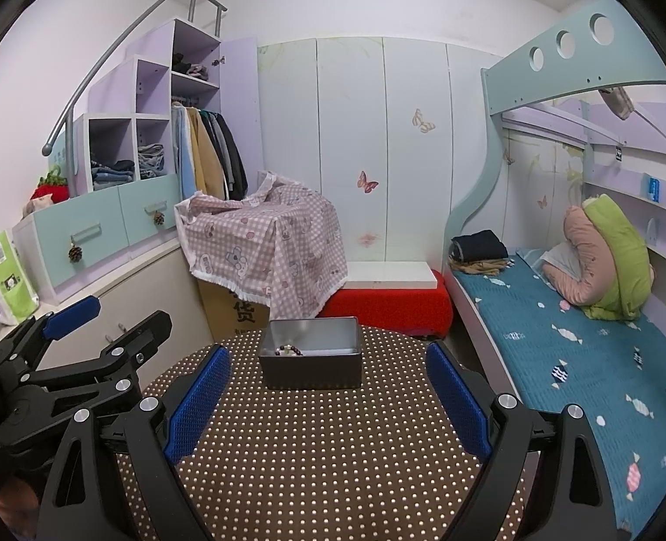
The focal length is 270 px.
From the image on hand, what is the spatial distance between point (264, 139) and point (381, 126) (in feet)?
2.349

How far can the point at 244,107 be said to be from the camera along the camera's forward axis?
4.512ft

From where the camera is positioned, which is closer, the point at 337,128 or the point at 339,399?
the point at 339,399

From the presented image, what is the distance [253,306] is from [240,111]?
46.64 inches

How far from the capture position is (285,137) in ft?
4.928

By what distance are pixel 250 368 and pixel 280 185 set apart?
4.288ft

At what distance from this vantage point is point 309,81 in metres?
1.347

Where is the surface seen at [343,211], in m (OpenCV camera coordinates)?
(0.066, -0.366, 1.646)

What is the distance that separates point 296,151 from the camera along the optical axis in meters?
1.533

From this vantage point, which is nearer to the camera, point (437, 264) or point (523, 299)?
point (523, 299)

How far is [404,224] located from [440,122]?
69.1 cm

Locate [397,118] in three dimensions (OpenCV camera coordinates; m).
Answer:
(0.389, -0.899, 1.385)

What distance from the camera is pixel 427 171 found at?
148.5 cm

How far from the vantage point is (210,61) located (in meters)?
1.228

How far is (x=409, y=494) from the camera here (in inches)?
8.22

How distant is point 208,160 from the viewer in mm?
1161

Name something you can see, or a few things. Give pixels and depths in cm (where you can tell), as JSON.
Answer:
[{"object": "round polka-dot table", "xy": [329, 456], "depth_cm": 26.7}, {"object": "dark metal box", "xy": [311, 360], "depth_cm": 35.1}, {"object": "blue mattress", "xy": [569, 334]}, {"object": "beaded bracelet", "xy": [289, 350]}]

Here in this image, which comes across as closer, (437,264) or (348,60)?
(348,60)
